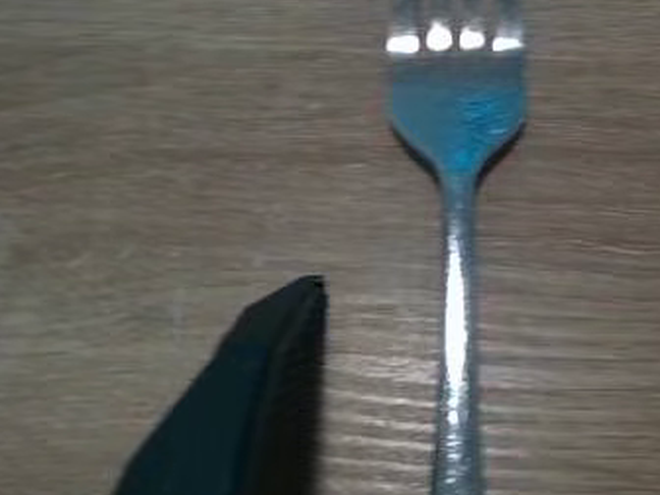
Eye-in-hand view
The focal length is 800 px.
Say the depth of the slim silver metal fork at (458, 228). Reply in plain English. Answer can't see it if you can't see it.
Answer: I'd say 10.5 centimeters.
